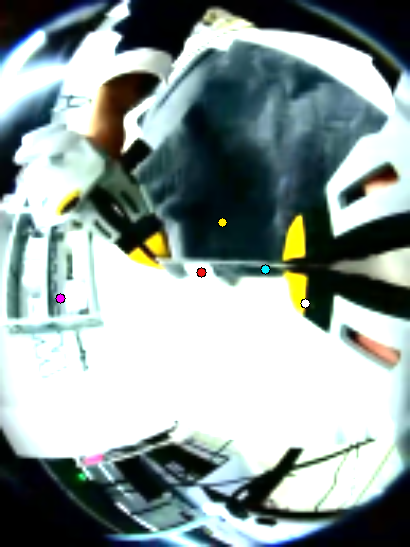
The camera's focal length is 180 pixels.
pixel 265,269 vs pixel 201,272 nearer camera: pixel 265,269
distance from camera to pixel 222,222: 17.9 cm
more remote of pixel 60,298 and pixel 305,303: pixel 60,298
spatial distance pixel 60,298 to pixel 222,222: 276.4 cm
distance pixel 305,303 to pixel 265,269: 6.8 cm
